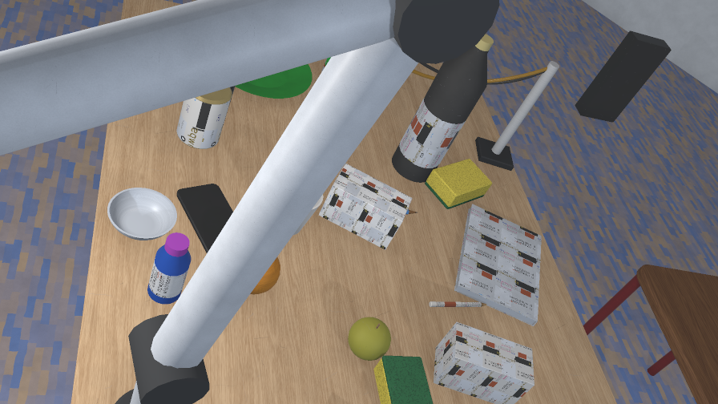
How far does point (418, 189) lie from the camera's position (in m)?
1.312

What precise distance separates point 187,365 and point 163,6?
0.978m

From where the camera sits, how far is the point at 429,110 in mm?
1223

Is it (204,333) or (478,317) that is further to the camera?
(478,317)

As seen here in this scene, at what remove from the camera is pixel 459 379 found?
3.274 feet

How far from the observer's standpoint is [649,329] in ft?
7.611

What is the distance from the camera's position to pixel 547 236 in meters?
2.473

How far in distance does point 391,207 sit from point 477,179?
0.910 feet

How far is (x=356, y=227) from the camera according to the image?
1156 mm

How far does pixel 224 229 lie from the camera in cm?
58.1

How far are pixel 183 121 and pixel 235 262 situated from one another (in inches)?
24.62

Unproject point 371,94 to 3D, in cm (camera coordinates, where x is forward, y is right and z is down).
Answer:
(46.8, 0.9, -7.4)

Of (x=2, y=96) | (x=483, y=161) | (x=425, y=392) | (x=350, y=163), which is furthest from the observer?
(x=483, y=161)

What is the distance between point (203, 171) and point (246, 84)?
260 mm

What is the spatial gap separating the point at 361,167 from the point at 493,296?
0.345 meters

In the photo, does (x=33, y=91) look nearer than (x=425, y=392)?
Yes

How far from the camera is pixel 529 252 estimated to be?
4.190 ft

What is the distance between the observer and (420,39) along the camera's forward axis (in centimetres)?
42.8

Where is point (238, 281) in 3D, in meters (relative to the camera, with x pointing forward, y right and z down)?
(0.587, -0.104, 0.069)

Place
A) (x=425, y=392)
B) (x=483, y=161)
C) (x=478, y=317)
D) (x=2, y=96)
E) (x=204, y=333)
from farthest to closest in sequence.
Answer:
(x=483, y=161) > (x=478, y=317) > (x=425, y=392) > (x=204, y=333) > (x=2, y=96)

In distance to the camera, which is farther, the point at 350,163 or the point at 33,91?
the point at 350,163

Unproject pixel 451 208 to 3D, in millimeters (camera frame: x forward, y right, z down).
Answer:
(1307, 178, 12)

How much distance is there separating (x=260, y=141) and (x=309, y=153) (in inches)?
29.91
